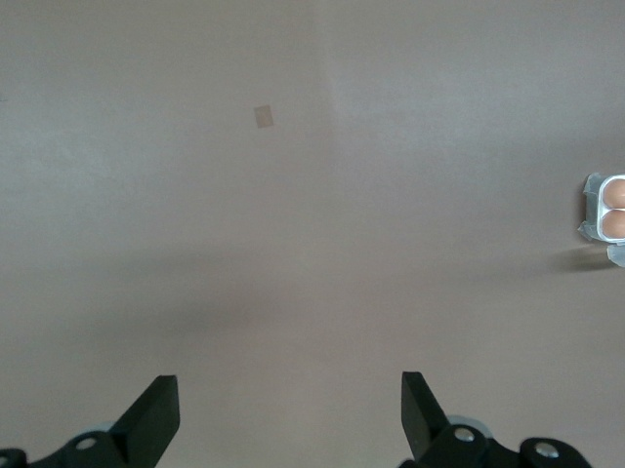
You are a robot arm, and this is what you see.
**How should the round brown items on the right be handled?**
Gently, without squeezing them

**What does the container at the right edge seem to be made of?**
Clear plastic

**Quick one: depth of pixel [307, 212] in inches?**
22.5 inches

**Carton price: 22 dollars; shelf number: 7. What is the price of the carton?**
The carton's price is 22 dollars.

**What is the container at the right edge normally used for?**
It is normally used to hold and protect eggs.

